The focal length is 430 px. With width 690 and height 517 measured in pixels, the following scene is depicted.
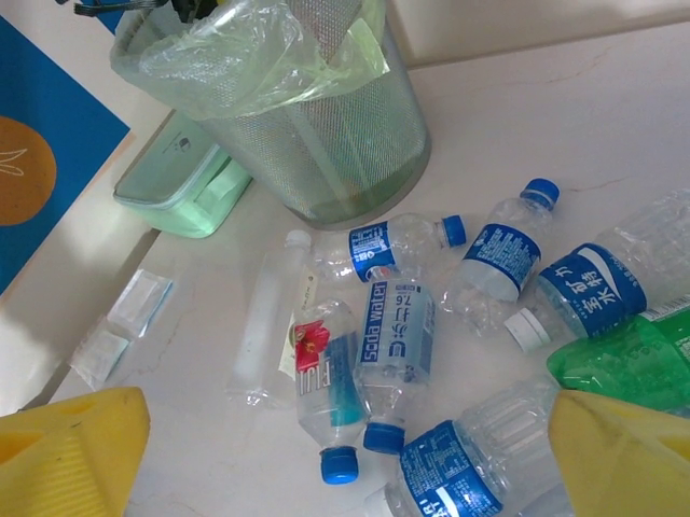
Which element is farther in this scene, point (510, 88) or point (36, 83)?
point (36, 83)

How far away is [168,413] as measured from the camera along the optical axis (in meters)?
0.52

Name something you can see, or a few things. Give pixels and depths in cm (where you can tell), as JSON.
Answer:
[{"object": "bin", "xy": [323, 140], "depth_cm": 41.9}, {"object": "clear slim bottle", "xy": [264, 323]}, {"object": "green crushed bottle", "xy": [615, 361], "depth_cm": 26.8}, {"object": "red-flower-label bottle", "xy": [323, 372], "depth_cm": 37.5}]

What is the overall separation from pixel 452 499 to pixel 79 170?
2.421ft

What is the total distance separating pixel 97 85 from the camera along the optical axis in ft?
2.32

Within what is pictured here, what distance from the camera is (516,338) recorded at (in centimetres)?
31.8

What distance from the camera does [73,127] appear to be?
68.9cm

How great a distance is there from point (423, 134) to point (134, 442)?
1.581ft

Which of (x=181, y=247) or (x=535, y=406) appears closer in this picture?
(x=535, y=406)

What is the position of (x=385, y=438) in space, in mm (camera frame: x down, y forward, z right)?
(141, 329, 33)

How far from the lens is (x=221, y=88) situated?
35.3 centimetres

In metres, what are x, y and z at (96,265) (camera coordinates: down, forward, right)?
(0.012, 0.746, -0.437)

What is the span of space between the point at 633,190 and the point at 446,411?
0.851 feet

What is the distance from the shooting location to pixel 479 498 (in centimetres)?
26.7

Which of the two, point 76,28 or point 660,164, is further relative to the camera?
point 76,28

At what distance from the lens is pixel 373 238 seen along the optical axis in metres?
0.42

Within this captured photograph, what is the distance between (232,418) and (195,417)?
58mm

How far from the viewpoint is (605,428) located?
75 mm
